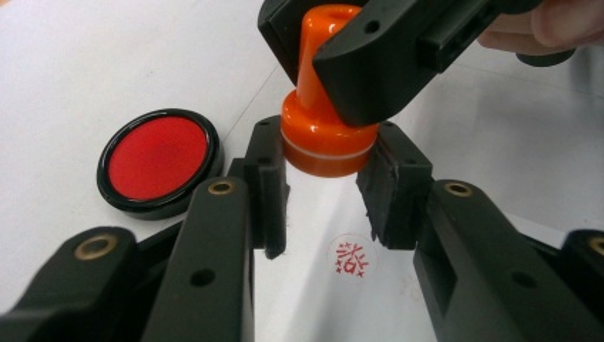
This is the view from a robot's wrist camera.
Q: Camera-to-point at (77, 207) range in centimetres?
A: 17.3cm
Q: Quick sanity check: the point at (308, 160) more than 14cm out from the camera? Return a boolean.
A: false
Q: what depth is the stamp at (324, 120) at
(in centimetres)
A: 8.6cm
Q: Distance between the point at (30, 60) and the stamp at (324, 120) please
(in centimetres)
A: 28.8cm
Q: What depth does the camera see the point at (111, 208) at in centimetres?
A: 17.0cm
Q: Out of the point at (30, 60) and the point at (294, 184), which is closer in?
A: the point at (294, 184)
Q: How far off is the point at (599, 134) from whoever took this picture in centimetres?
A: 17.2cm
